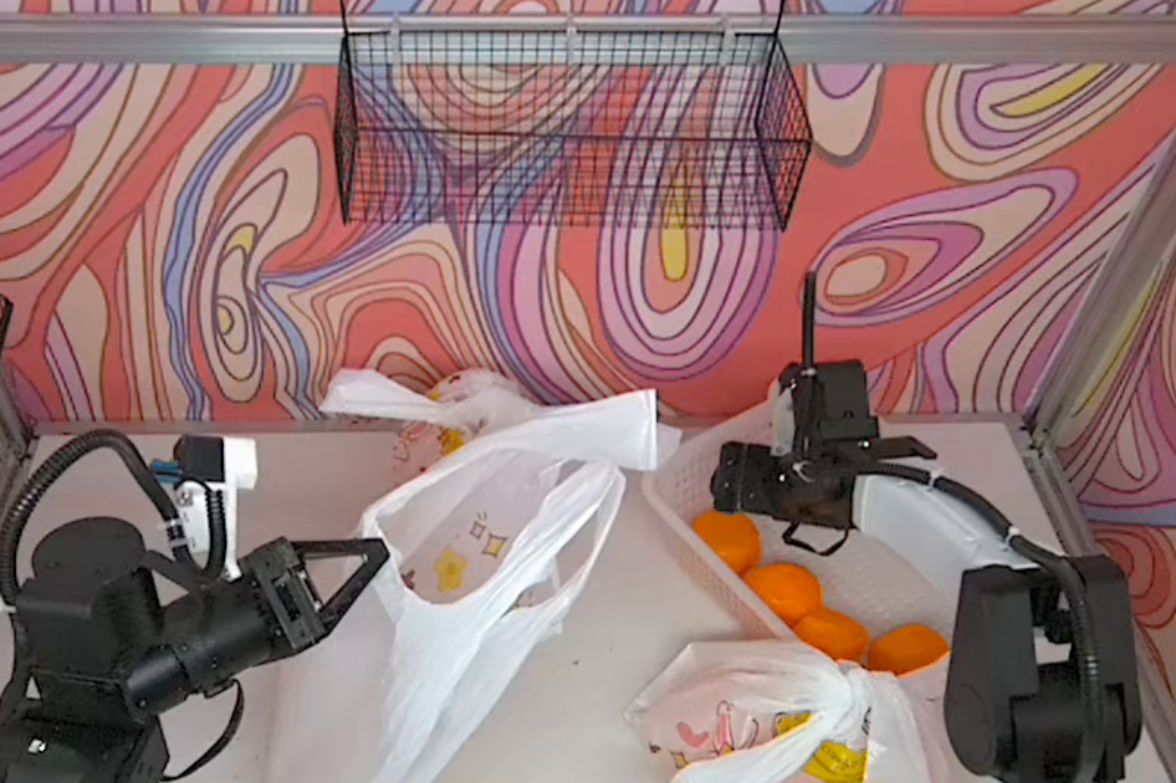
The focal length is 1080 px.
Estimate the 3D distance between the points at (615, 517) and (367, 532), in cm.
18.4
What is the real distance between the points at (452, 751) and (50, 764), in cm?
24.6
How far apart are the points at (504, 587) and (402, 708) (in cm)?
10.7
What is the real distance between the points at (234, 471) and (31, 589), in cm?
15.3
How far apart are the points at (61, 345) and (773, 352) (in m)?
0.785
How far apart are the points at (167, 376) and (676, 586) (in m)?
0.611
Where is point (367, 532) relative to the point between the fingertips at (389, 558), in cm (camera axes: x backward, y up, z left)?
-0.7, 1.7, 1.5
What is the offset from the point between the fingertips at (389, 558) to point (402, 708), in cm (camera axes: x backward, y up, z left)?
3.6, -9.2, -1.1
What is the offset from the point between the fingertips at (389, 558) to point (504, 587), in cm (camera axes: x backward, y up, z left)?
7.7, -1.5, -7.4
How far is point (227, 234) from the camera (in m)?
1.086
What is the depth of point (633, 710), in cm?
97.9
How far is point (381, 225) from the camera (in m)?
1.079
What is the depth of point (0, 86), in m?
0.956
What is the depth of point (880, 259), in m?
1.118
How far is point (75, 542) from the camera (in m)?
0.567
